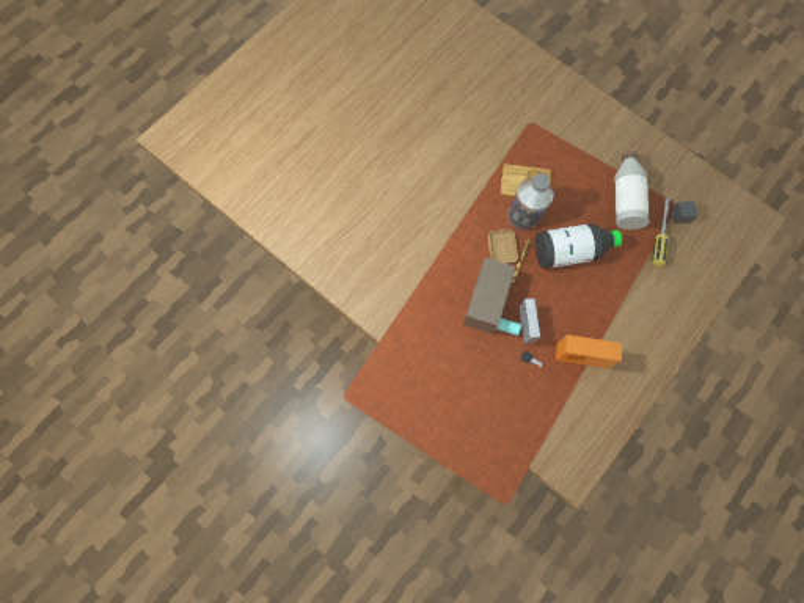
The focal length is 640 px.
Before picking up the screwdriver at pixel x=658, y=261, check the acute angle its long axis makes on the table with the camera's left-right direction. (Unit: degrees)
76
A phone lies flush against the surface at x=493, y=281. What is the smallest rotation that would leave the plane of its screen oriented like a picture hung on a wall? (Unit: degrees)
90
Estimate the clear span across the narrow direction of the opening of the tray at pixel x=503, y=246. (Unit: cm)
5
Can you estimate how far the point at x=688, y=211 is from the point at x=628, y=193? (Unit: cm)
13
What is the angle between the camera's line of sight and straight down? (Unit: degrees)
17
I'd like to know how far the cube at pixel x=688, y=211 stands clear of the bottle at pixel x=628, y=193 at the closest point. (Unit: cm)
6
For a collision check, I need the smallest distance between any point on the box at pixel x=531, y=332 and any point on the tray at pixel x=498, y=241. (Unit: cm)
9
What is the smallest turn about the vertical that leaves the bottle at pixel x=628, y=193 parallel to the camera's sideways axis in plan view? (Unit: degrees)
86
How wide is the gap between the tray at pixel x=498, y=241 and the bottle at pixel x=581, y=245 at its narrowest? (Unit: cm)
4
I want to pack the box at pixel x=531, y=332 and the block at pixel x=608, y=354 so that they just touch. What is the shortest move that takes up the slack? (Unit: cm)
4
